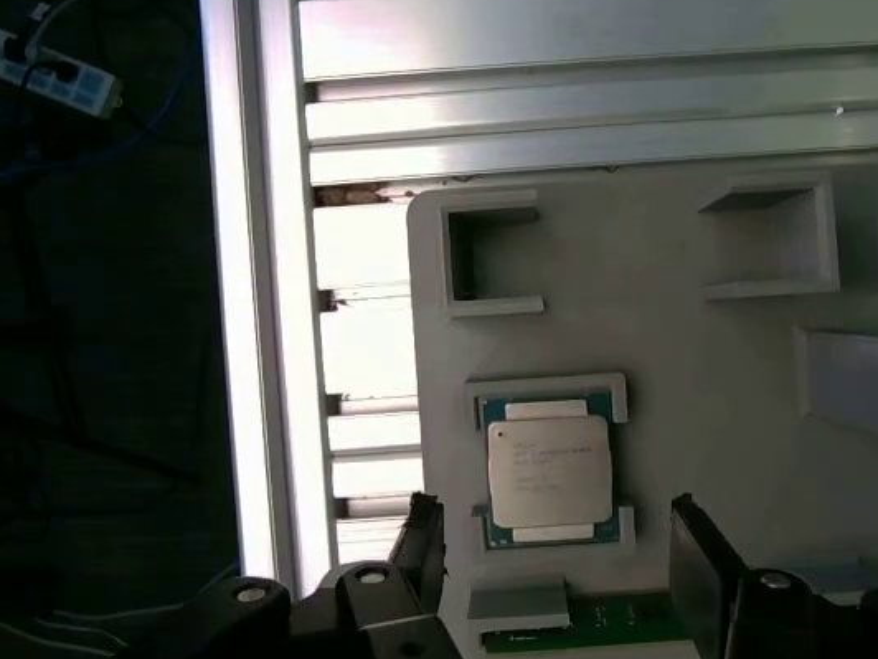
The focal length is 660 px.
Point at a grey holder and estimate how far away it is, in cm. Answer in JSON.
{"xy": [774, 218], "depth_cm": 23.9}
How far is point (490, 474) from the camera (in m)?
0.23
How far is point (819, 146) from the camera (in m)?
0.25
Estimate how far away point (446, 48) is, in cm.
24.8
